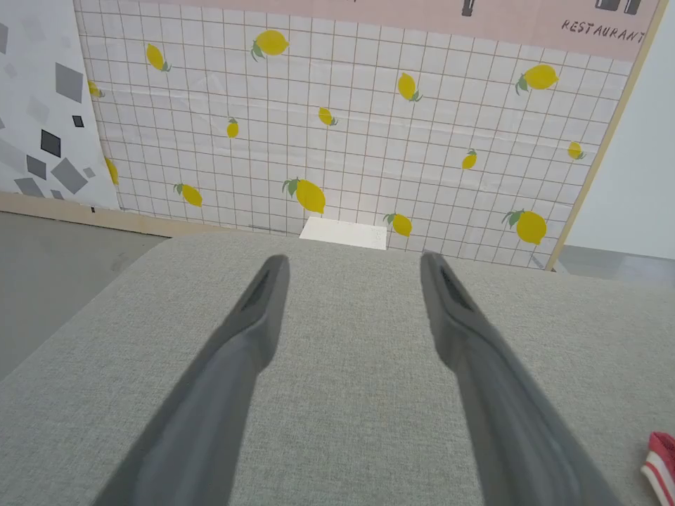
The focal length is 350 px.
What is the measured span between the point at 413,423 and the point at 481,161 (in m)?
0.752

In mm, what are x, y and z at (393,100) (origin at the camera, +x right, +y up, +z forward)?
(129, 355, 785)

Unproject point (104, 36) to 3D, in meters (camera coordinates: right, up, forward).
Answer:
(-0.554, 0.514, 0.781)

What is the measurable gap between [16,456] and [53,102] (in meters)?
1.022

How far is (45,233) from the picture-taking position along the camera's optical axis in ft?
3.525

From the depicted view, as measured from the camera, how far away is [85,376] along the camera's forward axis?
0.849 feet

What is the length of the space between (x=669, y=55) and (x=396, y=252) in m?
0.987

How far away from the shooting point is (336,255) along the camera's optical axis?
0.421m

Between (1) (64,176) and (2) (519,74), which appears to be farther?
(1) (64,176)

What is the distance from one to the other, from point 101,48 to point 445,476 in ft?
3.505

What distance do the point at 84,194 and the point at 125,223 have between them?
0.145m

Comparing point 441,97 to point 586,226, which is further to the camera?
point 586,226

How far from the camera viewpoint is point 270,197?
0.959m

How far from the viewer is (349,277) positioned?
0.378 meters

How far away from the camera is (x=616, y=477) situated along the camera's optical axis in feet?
0.684

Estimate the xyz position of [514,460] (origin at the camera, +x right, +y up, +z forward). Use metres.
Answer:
(0.032, -0.038, 0.063)

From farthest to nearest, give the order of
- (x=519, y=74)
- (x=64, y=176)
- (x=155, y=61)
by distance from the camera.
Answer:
(x=64, y=176), (x=155, y=61), (x=519, y=74)

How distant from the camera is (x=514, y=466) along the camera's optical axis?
0.062 m

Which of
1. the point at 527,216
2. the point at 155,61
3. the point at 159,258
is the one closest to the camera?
the point at 159,258

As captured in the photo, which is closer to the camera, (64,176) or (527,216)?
(527,216)

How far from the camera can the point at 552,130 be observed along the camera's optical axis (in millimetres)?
773

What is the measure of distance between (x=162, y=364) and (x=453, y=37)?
0.795 metres

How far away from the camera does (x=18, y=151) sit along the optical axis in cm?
98.2
